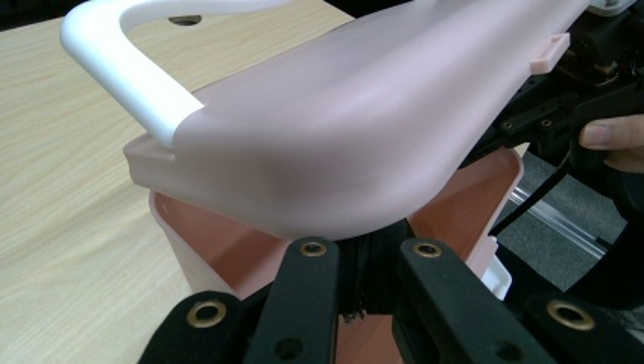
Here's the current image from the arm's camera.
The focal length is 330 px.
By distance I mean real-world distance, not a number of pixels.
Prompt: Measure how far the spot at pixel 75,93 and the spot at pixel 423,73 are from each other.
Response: Roughly 17 in

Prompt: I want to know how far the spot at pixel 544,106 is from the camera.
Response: Roughly 9 in

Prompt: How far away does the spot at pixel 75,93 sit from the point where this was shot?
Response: Roughly 15 in

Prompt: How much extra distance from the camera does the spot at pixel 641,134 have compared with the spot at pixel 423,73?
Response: Roughly 5 in

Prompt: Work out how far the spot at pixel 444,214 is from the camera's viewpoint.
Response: Roughly 12 in

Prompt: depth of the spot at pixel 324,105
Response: Roughly 3 in

